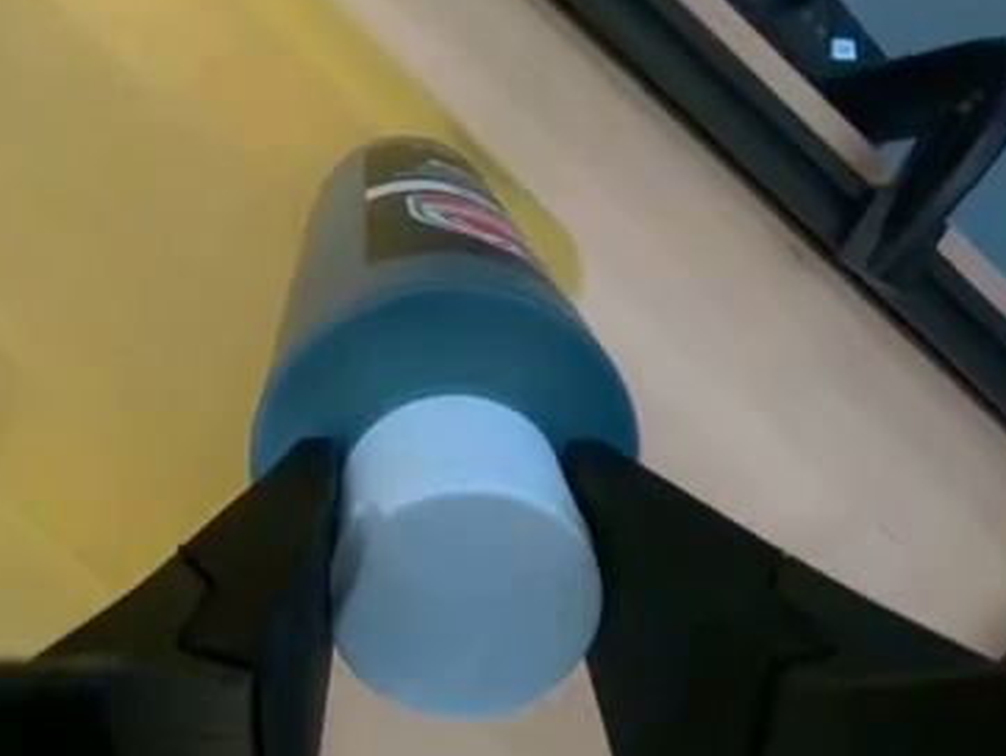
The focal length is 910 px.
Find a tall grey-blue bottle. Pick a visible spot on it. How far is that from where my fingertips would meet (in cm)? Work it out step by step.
Where the fingertips would meet: at (462, 481), depth: about 10.9 cm
Tall grey-blue bottle: at (443, 365), depth: about 10.5 cm
Forward = object depth - fingertip depth = 10.5 - 10.9 = -0.4 cm
Right of the fingertips: about -0.3 cm
Down from the fingertips: about -1.4 cm
Straight-line distance = sqrt(forward^2 + right^2 + down^2) = sqrt((-0.4)^2 + (-0.3)^2 + (-1.4)^2) = 1.5 cm
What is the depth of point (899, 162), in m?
0.27
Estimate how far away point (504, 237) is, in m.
0.14
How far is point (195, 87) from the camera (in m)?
0.28
